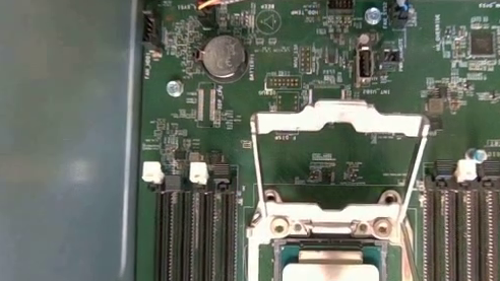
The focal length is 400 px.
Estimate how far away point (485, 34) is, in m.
0.190
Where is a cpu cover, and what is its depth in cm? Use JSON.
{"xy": [337, 114], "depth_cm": 13.3}
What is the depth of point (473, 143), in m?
0.187
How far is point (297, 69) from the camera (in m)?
0.191
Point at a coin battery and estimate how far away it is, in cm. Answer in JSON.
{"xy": [224, 57], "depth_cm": 18.6}
